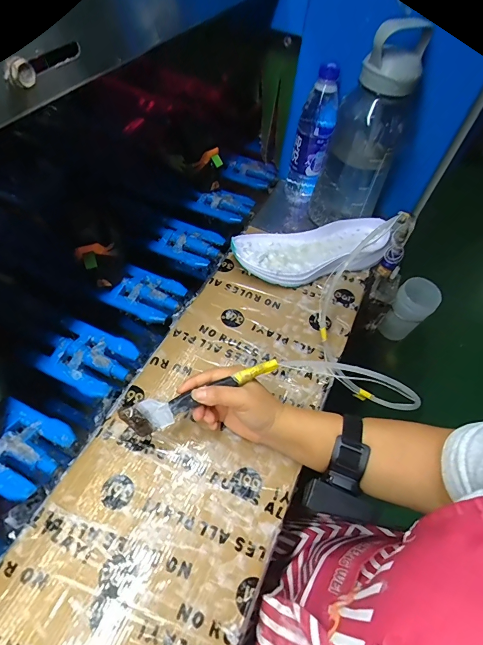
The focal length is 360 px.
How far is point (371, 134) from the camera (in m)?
0.50
